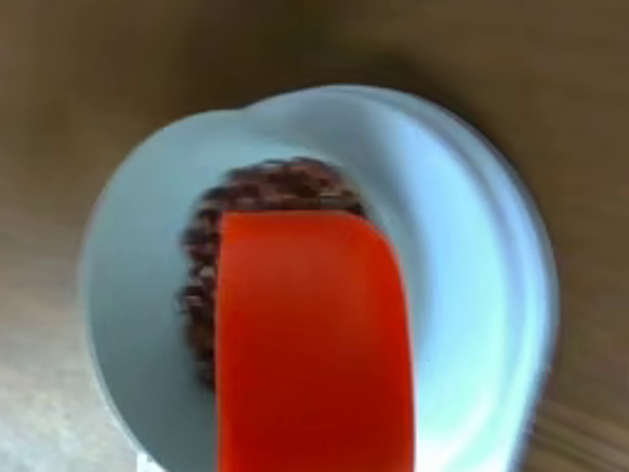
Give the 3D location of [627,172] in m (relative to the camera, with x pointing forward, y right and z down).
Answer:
(0.262, 0.097, -0.019)

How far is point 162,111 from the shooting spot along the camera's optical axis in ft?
1.168

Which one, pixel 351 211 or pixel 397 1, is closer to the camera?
pixel 351 211

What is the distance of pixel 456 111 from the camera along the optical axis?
0.289 m

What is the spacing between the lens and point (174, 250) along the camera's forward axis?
11.28 inches

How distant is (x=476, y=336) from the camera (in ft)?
0.814

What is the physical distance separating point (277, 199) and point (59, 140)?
17.2 cm

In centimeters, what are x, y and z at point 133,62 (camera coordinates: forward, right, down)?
(36.4, -8.4, -7.9)

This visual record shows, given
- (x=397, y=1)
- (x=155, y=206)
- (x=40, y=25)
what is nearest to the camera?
(x=155, y=206)

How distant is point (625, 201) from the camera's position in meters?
0.262

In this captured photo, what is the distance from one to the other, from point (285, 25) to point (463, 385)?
0.160 m

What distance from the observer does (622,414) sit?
0.264 m

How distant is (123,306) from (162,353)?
0.076 feet

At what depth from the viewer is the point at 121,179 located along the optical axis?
0.254 m

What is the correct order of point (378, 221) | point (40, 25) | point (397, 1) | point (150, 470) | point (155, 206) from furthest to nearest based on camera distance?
point (40, 25)
point (150, 470)
point (397, 1)
point (155, 206)
point (378, 221)

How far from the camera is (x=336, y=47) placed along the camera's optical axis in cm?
31.2

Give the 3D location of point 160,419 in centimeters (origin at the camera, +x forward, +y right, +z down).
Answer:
(26.8, -5.3, 6.3)

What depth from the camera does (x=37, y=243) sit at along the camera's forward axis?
15.84 inches

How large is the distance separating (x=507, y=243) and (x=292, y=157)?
0.245 feet

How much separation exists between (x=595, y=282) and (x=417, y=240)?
6.2cm

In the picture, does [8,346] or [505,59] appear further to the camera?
[8,346]

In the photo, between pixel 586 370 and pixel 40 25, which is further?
pixel 40 25

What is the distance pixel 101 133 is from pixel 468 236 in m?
0.203
